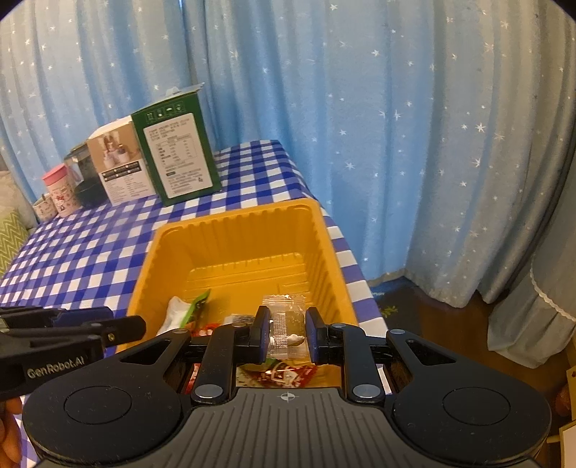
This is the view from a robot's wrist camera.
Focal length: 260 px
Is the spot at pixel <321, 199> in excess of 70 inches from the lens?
No
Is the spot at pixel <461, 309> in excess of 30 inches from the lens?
Yes
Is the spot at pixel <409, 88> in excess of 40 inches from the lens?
No
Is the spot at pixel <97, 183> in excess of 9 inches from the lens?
Yes
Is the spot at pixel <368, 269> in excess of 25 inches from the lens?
Yes
